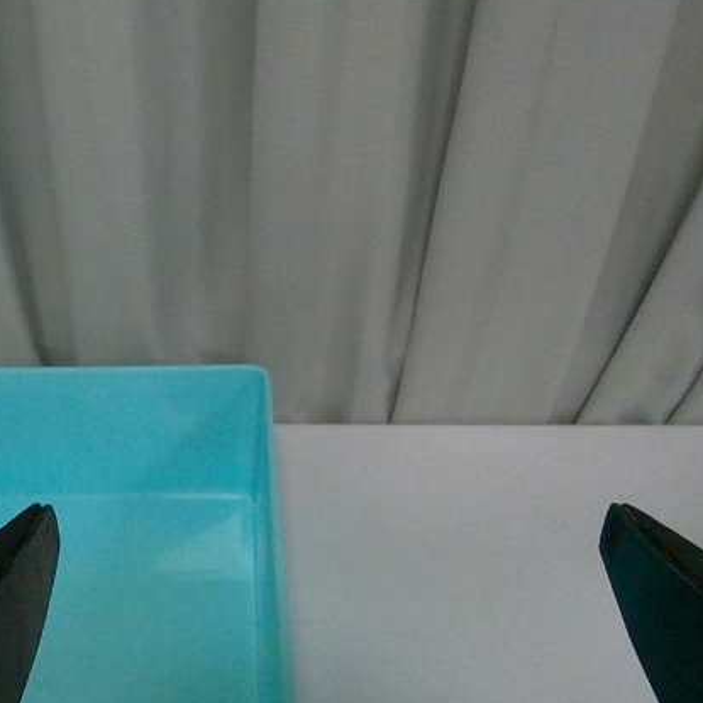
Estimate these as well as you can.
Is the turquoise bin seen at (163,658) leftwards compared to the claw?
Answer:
Yes.
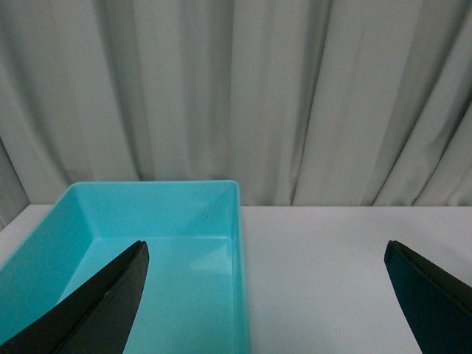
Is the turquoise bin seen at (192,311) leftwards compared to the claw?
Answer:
Yes.
